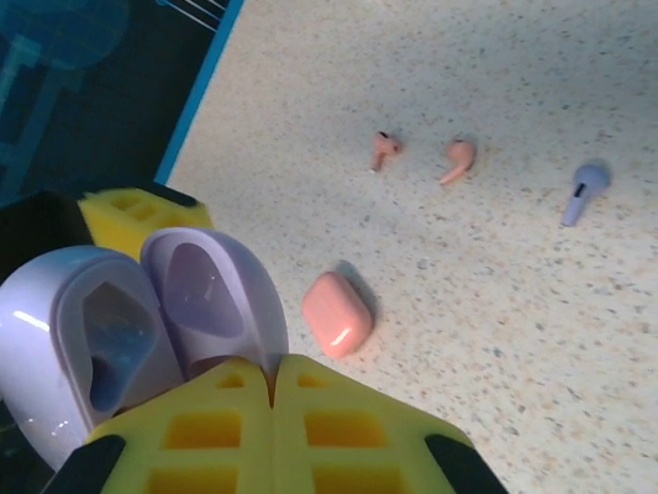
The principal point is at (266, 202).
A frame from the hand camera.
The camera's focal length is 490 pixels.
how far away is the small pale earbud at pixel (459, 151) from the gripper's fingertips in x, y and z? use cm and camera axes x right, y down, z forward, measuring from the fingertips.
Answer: 12.2, -6.7, 21.3
